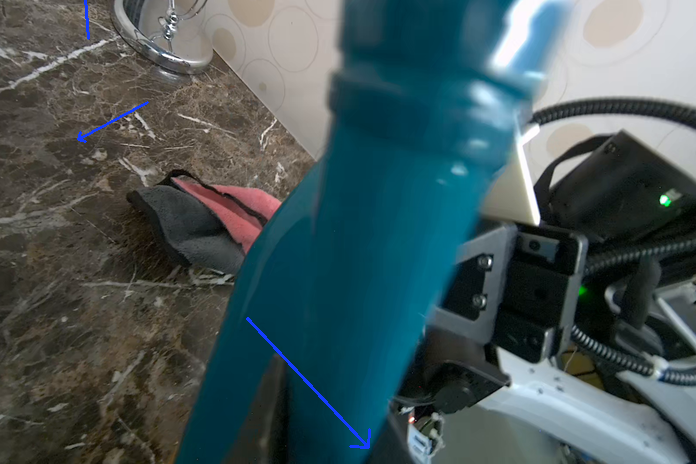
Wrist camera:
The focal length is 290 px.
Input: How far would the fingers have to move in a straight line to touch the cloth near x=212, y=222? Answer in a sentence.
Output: Distance is 25.0 cm.
